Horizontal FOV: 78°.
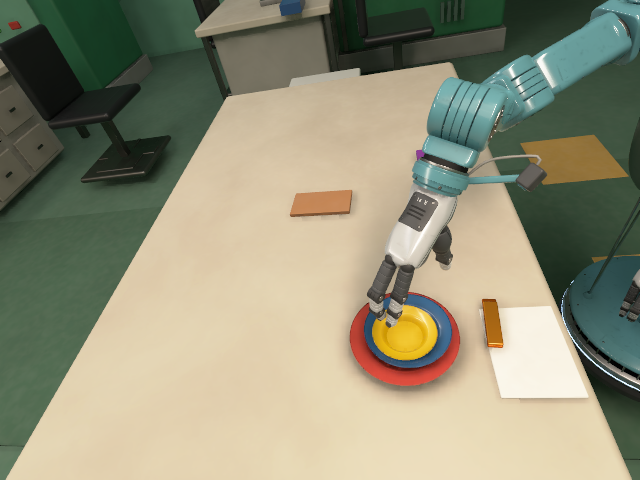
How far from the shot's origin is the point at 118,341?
0.747m

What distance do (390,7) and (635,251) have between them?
249.4 cm

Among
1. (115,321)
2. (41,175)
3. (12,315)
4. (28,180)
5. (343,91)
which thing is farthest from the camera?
(41,175)

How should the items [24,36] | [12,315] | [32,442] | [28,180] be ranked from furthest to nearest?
[28,180] → [24,36] → [12,315] → [32,442]

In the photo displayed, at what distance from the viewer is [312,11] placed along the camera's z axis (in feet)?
8.041

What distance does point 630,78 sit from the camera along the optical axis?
2.547m

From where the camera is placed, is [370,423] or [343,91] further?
[343,91]

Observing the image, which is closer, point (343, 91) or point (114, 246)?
point (343, 91)

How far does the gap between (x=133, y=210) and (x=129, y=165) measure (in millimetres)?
392

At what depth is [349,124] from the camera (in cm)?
119.9

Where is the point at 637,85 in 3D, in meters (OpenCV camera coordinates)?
(1.984, -0.965, 2.471)

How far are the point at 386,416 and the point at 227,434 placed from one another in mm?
233

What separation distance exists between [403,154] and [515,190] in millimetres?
1206

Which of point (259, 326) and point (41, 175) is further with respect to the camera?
point (41, 175)

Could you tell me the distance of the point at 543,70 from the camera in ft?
2.077

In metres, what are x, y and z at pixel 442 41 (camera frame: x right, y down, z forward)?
(0.992, -1.607, 3.202)

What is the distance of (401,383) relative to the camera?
0.567 meters

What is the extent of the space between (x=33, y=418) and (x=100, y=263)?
0.848 metres

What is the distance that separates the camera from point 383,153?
1048 millimetres

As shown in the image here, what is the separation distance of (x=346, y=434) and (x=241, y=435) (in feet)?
0.505

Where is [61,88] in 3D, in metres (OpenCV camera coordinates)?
(-1.651, -0.968, 2.527)

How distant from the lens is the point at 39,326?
189.4cm

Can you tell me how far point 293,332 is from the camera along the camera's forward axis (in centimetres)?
68.8
